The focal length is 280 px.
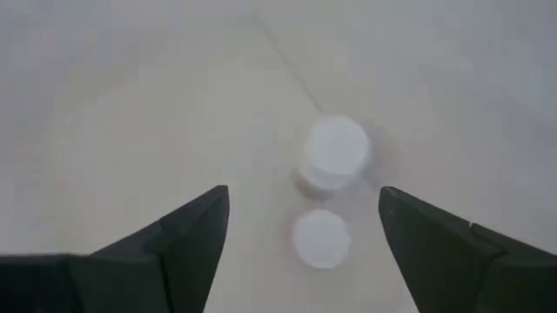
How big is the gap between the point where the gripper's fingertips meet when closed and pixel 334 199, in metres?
0.17

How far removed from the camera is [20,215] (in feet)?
0.87

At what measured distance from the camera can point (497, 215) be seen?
266 millimetres

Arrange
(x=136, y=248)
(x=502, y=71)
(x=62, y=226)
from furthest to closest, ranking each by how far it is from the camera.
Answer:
(x=502, y=71)
(x=62, y=226)
(x=136, y=248)

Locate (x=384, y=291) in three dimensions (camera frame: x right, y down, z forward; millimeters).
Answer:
(93, 120, 247)

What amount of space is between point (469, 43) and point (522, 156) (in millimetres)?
137

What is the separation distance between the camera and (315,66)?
1.010ft

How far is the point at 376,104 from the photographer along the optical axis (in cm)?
29.6

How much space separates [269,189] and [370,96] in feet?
0.48

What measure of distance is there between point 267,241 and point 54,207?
208mm

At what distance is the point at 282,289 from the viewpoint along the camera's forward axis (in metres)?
0.25

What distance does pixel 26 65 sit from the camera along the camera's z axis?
0.31m

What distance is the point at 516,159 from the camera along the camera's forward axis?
0.28m

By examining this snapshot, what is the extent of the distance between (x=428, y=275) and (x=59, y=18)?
0.43 m

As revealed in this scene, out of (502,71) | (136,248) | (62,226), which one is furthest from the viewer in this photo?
(502,71)

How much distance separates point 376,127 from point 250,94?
137mm

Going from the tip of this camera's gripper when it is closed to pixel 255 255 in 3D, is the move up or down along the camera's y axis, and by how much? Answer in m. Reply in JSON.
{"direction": "down", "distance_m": 0.072}

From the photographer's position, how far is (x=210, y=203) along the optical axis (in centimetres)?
8.9

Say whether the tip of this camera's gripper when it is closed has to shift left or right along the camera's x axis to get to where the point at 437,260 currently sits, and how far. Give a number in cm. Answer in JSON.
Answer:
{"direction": "right", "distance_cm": 3.3}

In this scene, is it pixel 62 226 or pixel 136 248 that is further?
pixel 62 226

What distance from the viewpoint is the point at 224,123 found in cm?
29.1

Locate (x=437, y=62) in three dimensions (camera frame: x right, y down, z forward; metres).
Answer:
(0.177, -0.105, 0.311)

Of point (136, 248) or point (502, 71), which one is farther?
point (502, 71)

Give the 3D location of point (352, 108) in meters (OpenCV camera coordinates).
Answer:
(0.078, -0.051, 0.294)

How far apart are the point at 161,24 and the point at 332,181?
268 mm

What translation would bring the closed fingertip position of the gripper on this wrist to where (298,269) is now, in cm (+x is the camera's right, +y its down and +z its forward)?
(0.7, 8.4, 14.3)

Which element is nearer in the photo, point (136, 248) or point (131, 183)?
point (136, 248)
